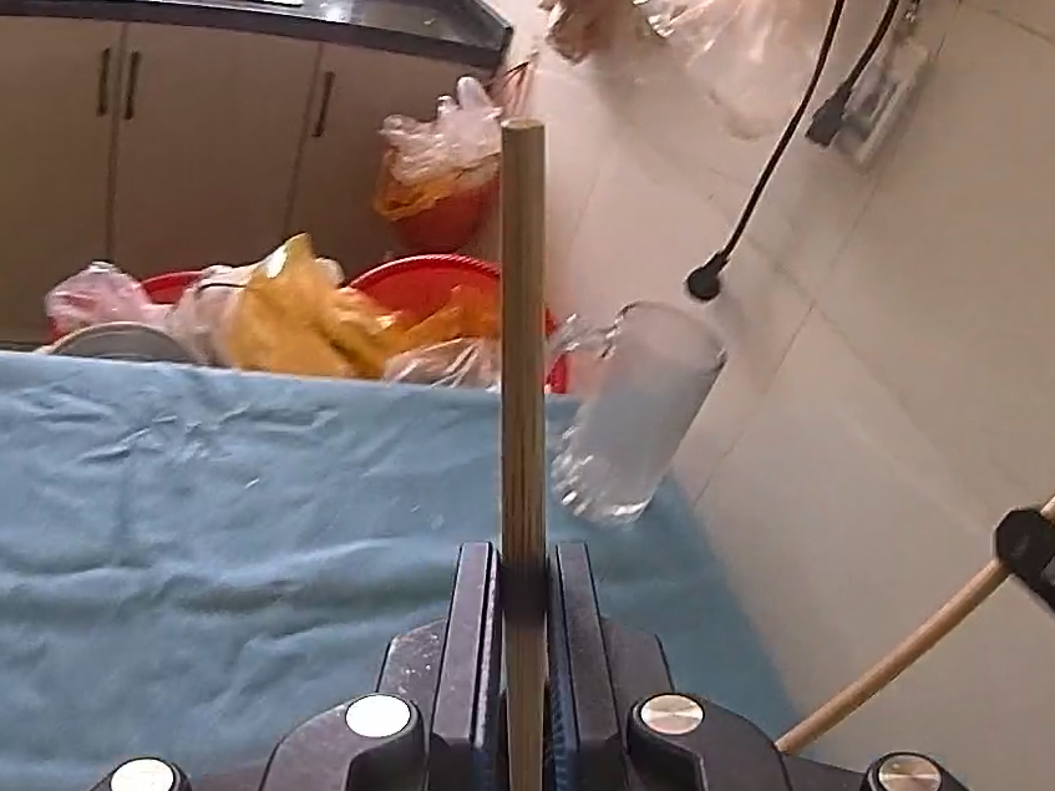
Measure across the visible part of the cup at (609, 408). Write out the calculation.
Real span ≈ 16.7 cm
Edge pixels: (561, 501), (665, 304)
Span in pixels = √((665 − 561)² + (501 − 304)²) = 223 px
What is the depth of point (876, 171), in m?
0.575
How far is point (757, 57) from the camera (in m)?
0.636
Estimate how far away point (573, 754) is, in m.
0.075
